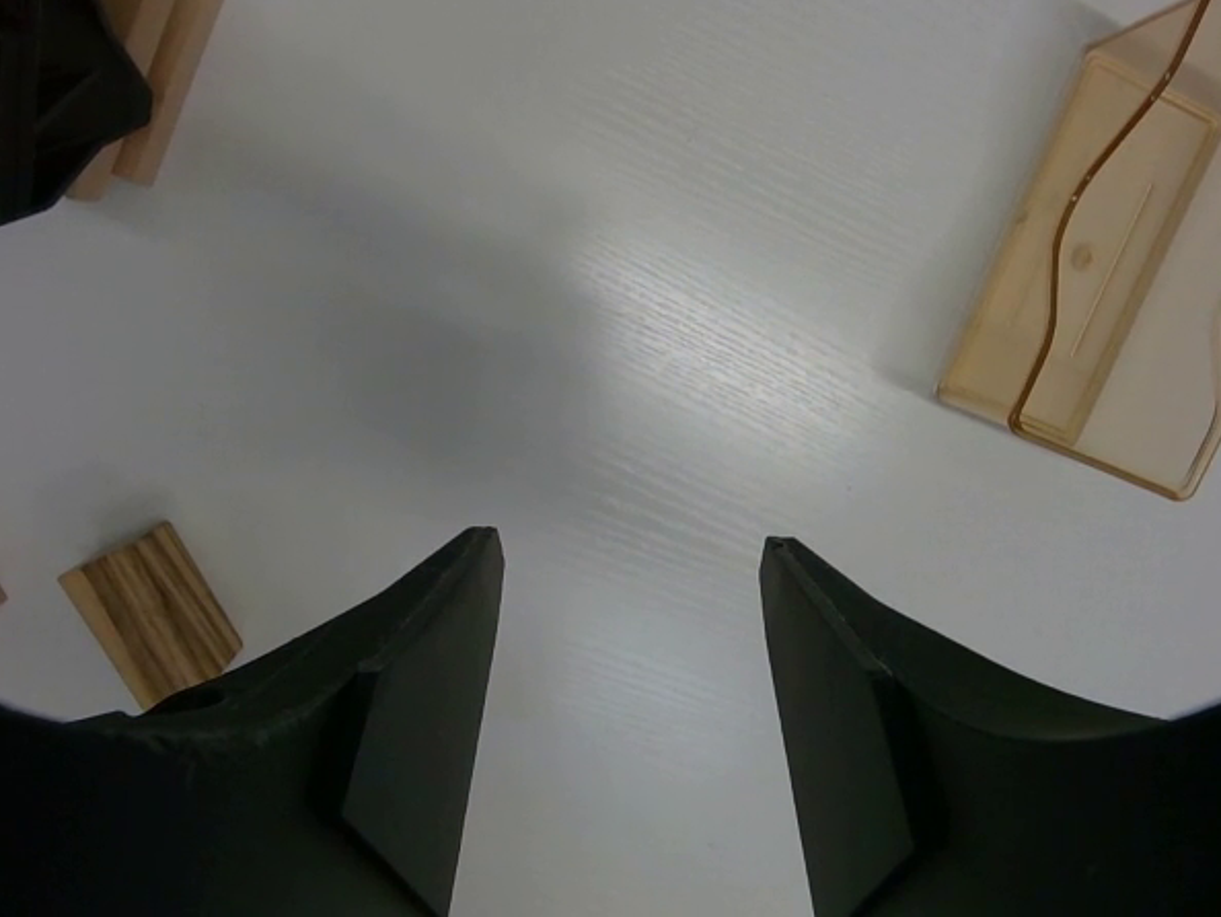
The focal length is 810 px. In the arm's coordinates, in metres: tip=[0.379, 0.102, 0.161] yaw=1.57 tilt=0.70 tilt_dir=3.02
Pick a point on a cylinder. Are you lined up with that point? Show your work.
Cylinder: at (146, 609)
Where the gripper would land if lowered vertically: (581, 418)
Error right in the picture ≈ -0.159 m
Error up in the picture ≈ -0.063 m
Picture right, in the arm's axes = (cos(yaw), sin(yaw)) = (cos(1.57), sin(1.57)) = (0.001, 1.000)
Picture up, in the arm's axes = (-sin(yaw), cos(yaw)) = (-1.000, 0.001)
Move = error right × picture right + error up × picture up = -0.159 × (0.001, 1.000) + (-0.063) × (-1.000, 0.001) = (0.063, -0.159) m
Target = tip + move = (0.379, 0.102) + (0.063, -0.159) = (0.442, -0.057) m
Distance to move = √(0.063² + (-0.159)²) = 0.171 m
Lined up (within 0.02 m)? 0.171 ≥ 0.02, so no
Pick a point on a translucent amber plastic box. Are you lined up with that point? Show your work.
Translucent amber plastic box: at (1119, 321)
Where the gripper would land if lowered vertically: (581, 418)
Error right in the picture ≈ 0.229 m
Error up in the picture ≈ 0.038 m
Picture right, in the arm's axes = (cos(yaw), sin(yaw)) = (cos(1.57), sin(1.57)) = (0.001, 1.000)
Picture up, in the arm's axes = (-sin(yaw), cos(yaw)) = (-1.000, 0.001)
Move = error right × picture right + error up × picture up = 0.229 × (0.001, 1.000) + 0.038 × (-1.000, 0.001) = (-0.038, 0.229) m
Target = tip + move = (0.379, 0.102) + (-0.038, 0.229) = (0.341, 0.331) m
Distance to move = √((-0.038)² + 0.229²) = 0.232 m
Lined up (within 0.02 m)? 0.232 ≥ 0.02, so no
